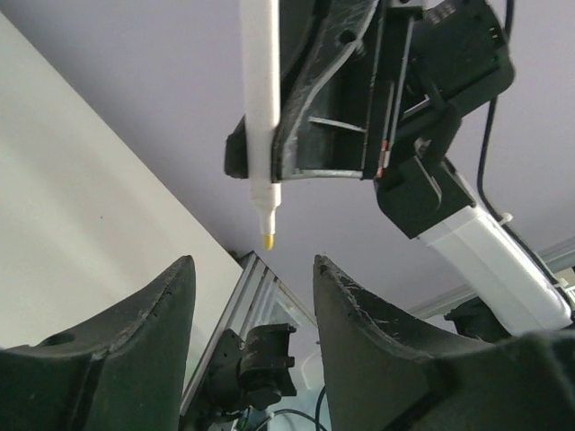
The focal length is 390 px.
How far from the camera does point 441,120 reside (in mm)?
277

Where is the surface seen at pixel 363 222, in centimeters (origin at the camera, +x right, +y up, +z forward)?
(14.1, -1.3, 74.1)

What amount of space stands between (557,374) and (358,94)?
174 mm

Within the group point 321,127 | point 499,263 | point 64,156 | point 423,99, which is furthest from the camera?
point 64,156

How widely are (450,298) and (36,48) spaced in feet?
2.99

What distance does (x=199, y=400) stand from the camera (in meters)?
0.51

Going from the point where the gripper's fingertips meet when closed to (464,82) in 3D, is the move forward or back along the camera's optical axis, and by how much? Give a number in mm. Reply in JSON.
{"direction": "forward", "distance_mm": 112}

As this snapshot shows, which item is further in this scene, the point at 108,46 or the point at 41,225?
the point at 108,46

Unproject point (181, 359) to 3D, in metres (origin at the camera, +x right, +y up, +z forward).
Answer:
(-0.032, -0.044, 0.114)

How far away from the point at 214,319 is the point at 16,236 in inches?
12.27

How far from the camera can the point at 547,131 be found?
0.61m

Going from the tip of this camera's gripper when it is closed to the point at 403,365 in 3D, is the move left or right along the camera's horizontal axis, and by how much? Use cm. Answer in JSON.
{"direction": "right", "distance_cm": 3.0}

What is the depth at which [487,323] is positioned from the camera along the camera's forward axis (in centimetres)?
42.6

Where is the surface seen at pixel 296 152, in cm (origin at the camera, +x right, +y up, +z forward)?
(0.3, 2.5, 15.2)

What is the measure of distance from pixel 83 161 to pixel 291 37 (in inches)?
20.01

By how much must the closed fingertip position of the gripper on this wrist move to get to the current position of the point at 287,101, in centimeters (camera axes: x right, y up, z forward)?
(1.3, 6.2, 0.0)

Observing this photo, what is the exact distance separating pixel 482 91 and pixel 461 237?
0.12m

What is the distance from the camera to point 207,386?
52.8 cm

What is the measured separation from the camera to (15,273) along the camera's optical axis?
41.1 centimetres

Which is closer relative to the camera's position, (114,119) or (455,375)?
(455,375)

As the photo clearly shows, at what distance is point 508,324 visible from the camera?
38.0 centimetres

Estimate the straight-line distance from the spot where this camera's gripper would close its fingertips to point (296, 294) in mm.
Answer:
711

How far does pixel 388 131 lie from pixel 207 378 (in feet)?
1.51

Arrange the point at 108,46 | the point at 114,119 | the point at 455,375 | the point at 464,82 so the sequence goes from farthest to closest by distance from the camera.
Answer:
1. the point at 114,119
2. the point at 108,46
3. the point at 464,82
4. the point at 455,375

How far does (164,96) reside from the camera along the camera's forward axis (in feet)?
2.24

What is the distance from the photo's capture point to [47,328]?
16.07 inches

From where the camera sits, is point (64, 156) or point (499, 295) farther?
point (64, 156)
